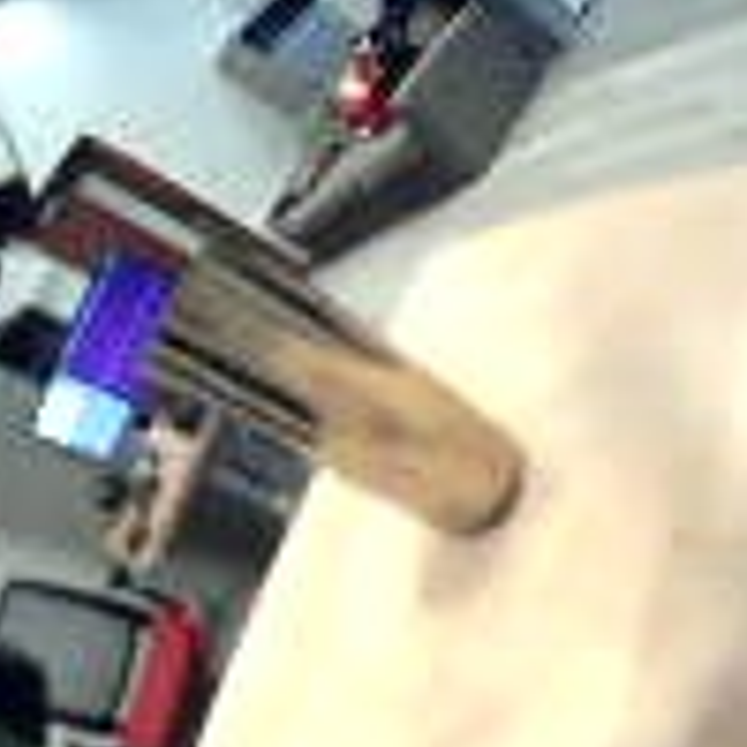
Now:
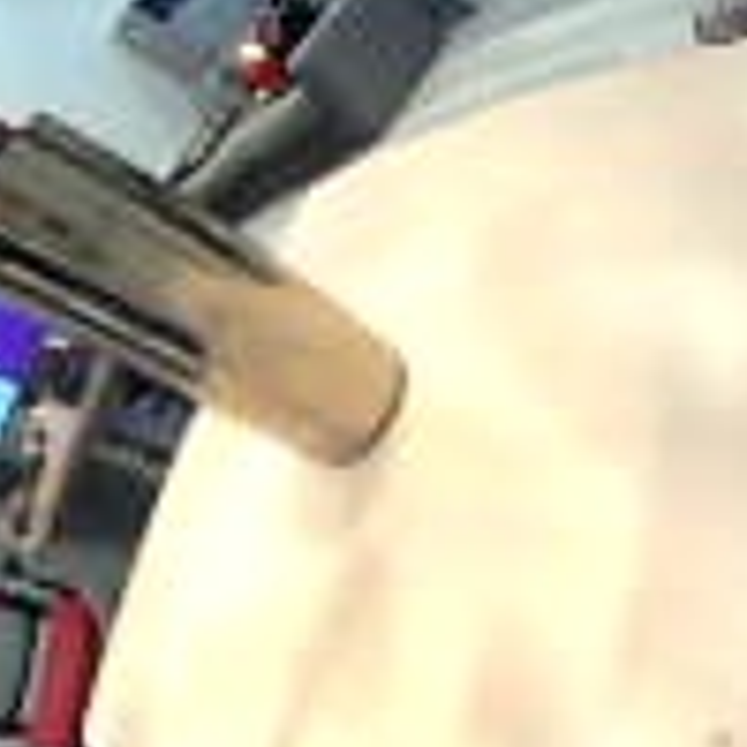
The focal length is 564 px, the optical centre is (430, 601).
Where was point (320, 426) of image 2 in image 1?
[441, 498]
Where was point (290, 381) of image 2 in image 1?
[412, 455]
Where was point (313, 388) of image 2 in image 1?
[435, 464]
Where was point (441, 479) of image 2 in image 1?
[551, 556]
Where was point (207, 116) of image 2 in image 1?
[310, 150]
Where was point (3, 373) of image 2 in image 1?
[119, 394]
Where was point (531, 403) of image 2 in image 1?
[635, 495]
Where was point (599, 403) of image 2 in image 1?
[695, 502]
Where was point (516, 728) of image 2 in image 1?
out of view
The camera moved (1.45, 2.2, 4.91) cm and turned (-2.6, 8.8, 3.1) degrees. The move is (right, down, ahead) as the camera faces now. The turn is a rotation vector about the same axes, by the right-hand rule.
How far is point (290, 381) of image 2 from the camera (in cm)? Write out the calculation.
Same point in image 1: (412, 455)
Lens distortion: too large to triangulate
Depth by eye ≈ 31.7 cm
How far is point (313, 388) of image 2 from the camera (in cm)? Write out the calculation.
Same point in image 1: (435, 464)
Lens distortion: too large to triangulate
Depth by eye ≈ 32.6 cm
